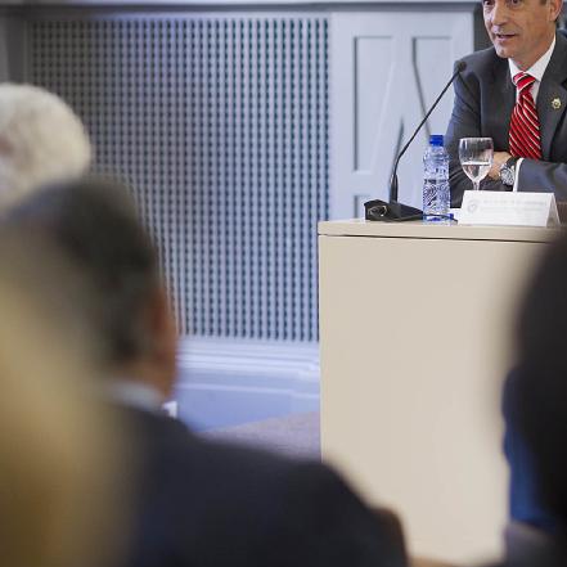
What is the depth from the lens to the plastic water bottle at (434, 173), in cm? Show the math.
Edge pixels: (434, 134), (436, 222)
True span across the view ≈ 21.5 cm
Span in pixels = √((436 - 434)² + (222 - 134)²) = 88 px
Focal length ≈ 3000 px
Depth = focal length × true span / span in pixels = 3000 × 21.5 / 88 = 733.0 cm
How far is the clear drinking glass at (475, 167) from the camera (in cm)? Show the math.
Edge pixels: (476, 137), (476, 190)
True span across the view ≈ 13.0 cm
Span in pixels = 190 - 137 = 53 px
Depth = focal length × true span / span in pixels = 3000 × 13.0 / 53 = 735.8 cm
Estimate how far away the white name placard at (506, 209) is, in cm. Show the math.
Edge pixels: (455, 211), (559, 215)
True span across the view ≈ 22.8 cm
Span in pixels = √((559 - 455)² + (215 - 211)²) = 104 px
Depth = focal length × true span / span in pixels = 3000 × 22.8 / 104 = 657.7 cm
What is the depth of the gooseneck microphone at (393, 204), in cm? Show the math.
Edge pixels: (463, 62), (365, 219)
True span across the view ≈ 42.7 cm
Span in pixels = √((463 - 365)² + (219 - 62)²) = 185 px
Depth = focal length × true span / span in pixels = 3000 × 42.7 / 185 = 692.4 cm
